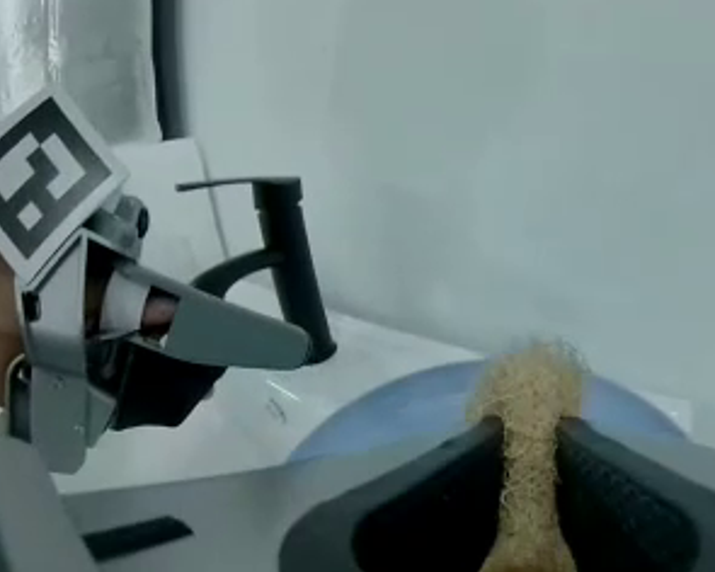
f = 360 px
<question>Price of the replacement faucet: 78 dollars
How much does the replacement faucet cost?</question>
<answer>The replacement faucet costs 78 dollars.</answer>
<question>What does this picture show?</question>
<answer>It shows a gripper holding a tan fibrous scrubber near a blue round object, with another gripper by a black faucet on the left.</answer>
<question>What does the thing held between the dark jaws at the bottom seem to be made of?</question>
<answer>It seems to be made of tangled, straw-coloured plant-like fibres.</answer>
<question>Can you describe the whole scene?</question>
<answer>A gripper in the foreground pinches a tan, fibrous scrubber in front of a round blue object. To the left, a second gripper with a black and white square marker is next to a black faucet. Behind them are a white surface and a plain pale wall.</answer>
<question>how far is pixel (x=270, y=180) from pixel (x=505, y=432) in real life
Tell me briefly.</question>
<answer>Looks like 286 millimetres.</answer>
